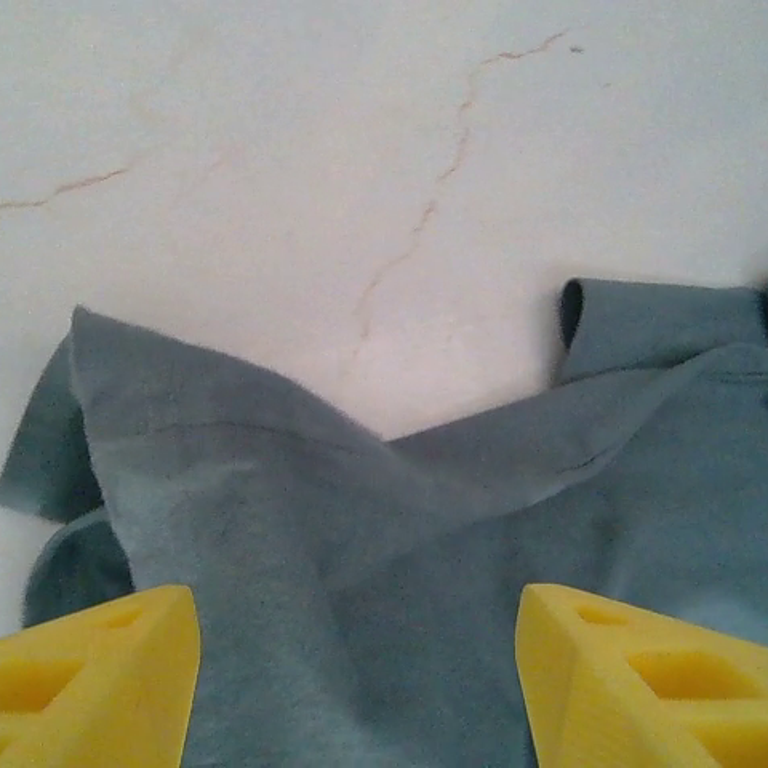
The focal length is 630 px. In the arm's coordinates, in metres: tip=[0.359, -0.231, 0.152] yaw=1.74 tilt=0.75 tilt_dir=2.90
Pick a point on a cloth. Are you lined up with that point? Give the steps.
Cloth: at (679, 479)
Going straight down, the gripper lands at: (252, 577)
Offset right in the image ≈ 0.187 m
Offset up in the image ≈ 0.030 m
Image right, in the arm's axes = (cos(yaw), sin(yaw)) = (cos(1.74), sin(1.74)) = (-0.168, 0.986)
Image up, in the arm's axes = (-sin(yaw), cos(yaw)) = (-0.986, -0.168)
Move = offset right * image right + offset up * image up = 0.187 * (-0.168, 0.986) + 0.030 * (-0.986, -0.168) = (-0.061, 0.179) m
Target = tip + move = (0.359, -0.231) + (-0.061, 0.179) = (0.298, -0.052) m
Length of the move = sqrt((-0.061)^2 + 0.179^2) = 0.189 m
Lined up (within 0.02 m)? 0.189 >= 0.02, so no
